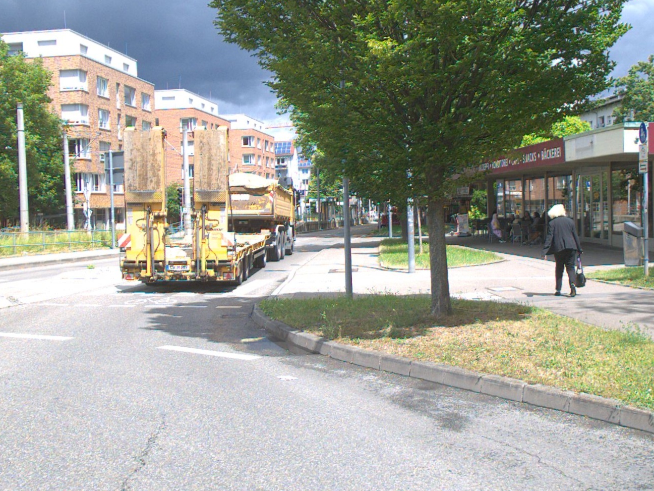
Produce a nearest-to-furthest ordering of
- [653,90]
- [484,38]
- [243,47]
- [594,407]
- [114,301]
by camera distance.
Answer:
1. [594,407]
2. [484,38]
3. [243,47]
4. [114,301]
5. [653,90]

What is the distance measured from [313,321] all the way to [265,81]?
318 cm

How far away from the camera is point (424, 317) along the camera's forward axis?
35.3ft

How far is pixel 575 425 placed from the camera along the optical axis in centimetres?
632

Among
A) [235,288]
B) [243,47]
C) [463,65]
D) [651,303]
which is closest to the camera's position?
[463,65]

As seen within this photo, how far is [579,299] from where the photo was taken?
13631mm

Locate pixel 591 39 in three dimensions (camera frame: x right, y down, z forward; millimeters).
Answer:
(3204, -2375, 9819)

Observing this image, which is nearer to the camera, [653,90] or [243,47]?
[243,47]

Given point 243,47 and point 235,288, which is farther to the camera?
point 235,288

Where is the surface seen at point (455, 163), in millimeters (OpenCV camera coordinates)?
(1680, -1022, 10687)

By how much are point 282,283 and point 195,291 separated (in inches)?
103

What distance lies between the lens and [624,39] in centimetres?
933

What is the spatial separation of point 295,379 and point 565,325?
4.20m

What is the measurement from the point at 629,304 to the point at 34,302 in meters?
11.3

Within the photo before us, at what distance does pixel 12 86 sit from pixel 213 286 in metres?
34.3

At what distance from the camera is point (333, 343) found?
984cm

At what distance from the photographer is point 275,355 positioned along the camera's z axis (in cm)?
1006

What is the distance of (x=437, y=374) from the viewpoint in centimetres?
810

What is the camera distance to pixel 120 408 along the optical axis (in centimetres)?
715

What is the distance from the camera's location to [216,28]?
422 inches

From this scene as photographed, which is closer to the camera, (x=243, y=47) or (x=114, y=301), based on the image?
(x=243, y=47)

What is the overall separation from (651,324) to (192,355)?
538cm

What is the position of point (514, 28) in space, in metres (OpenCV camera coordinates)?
(2.31, -2.54, 9.98)
